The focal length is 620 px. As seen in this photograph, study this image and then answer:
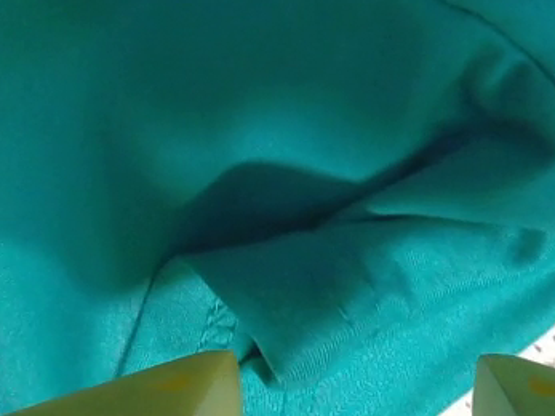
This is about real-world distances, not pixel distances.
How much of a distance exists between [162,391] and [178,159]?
42 mm

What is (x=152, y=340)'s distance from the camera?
0.410 ft

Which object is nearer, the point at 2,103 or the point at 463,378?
the point at 2,103

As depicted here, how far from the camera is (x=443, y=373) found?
140 mm

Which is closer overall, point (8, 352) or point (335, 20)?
point (335, 20)

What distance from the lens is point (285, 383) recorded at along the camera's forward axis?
0.121 m

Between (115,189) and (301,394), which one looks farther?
(301,394)

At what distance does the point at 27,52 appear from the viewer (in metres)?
0.098

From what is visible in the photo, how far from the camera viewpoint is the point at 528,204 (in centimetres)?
11.4

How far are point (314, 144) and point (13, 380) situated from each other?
0.237 feet

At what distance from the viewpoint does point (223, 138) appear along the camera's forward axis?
108mm

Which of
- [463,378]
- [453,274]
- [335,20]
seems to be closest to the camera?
[335,20]

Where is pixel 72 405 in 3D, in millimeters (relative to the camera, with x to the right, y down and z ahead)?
(-23, 23, 77)

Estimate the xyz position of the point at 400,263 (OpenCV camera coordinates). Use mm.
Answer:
(23, 10, 117)

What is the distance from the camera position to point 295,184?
114 mm

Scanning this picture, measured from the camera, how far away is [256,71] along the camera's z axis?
10.2 cm

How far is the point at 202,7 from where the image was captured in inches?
3.80

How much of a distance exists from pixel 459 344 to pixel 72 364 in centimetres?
7.9

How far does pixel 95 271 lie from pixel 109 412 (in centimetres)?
4.6

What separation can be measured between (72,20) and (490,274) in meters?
0.088

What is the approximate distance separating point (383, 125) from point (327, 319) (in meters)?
0.037

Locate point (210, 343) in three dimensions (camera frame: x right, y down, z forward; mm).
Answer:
(-13, 26, 125)

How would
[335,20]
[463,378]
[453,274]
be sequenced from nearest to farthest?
[335,20] → [453,274] → [463,378]
